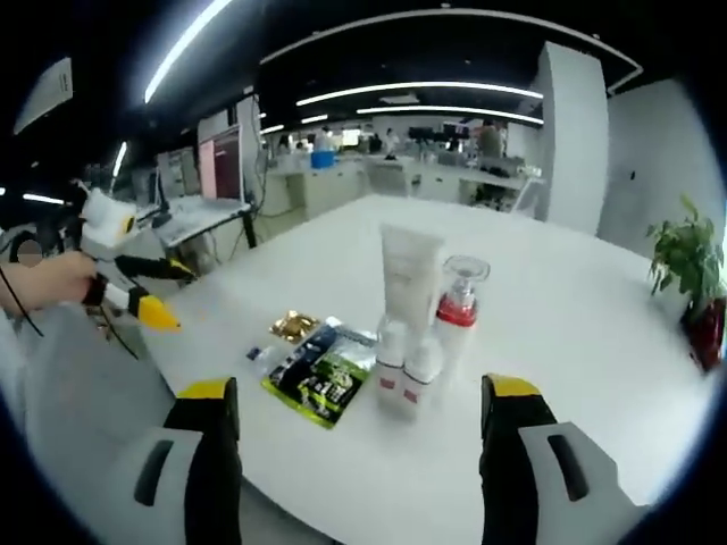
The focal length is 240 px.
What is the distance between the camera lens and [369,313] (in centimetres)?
40.1

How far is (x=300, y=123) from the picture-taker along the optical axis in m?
4.303

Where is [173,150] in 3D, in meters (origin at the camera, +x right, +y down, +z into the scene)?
(-3.586, -2.379, 3.128)

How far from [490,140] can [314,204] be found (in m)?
3.189

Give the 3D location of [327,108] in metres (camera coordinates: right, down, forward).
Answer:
(-0.680, -3.540, 4.240)

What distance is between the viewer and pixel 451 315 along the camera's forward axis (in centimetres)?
19.4

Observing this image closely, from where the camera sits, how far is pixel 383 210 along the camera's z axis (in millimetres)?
968

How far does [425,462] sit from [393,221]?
74.6cm

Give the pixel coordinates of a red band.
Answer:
(459, 309)

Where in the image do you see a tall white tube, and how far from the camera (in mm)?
(409,273), 215 mm

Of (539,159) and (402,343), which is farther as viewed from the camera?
(539,159)

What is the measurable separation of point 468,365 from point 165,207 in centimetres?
165.2

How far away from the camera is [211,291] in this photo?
0.489 metres

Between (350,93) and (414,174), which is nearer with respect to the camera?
(414,174)

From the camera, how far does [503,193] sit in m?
2.716

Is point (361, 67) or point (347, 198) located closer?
point (347, 198)

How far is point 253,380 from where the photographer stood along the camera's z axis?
281mm

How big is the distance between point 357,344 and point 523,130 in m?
5.539

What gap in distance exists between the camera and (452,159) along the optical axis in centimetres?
360.9
